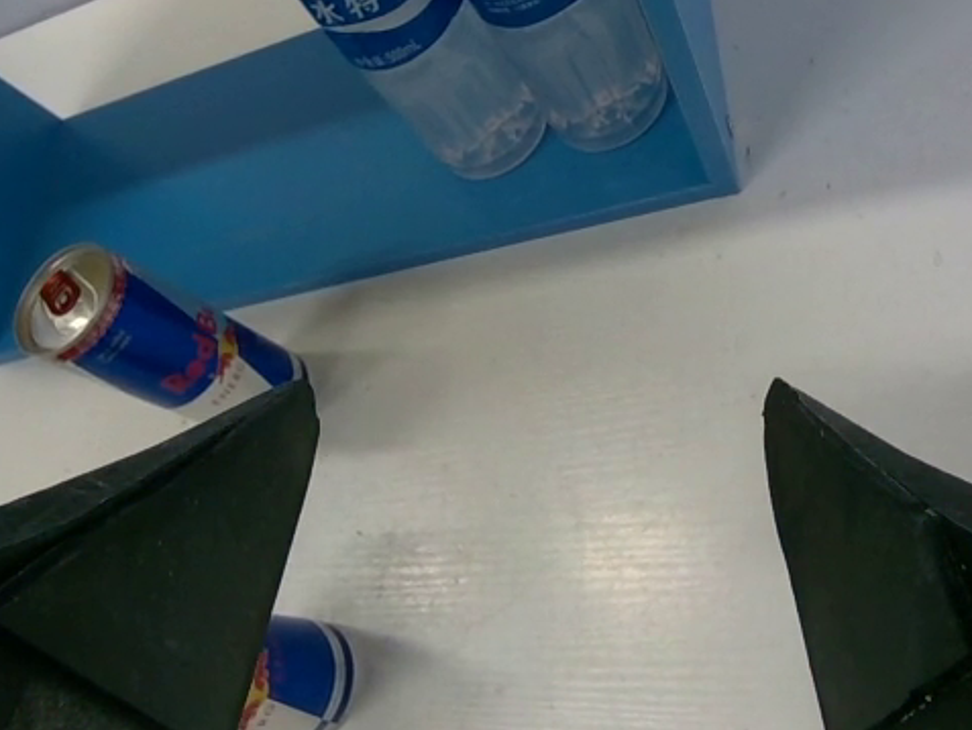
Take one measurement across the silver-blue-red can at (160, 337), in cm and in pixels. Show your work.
Physical size ≈ 4.7 cm
Edges: (133, 393), (181, 296)
Apparent size = √((181 - 133)² + (393 - 296)²) = 108 px
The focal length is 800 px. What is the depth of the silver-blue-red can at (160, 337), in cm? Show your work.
Distance from the camera = focal length × physical size / apparent size = 800 × 4.7 / 108 = 34.8 cm
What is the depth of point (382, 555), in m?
0.376
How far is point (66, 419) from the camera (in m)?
0.493
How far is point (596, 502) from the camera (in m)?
0.349
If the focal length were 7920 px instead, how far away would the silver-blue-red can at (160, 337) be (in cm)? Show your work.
Distance from the camera = focal length × physical size / apparent size = 7920 × 4.7 / 108 = 344.7 cm
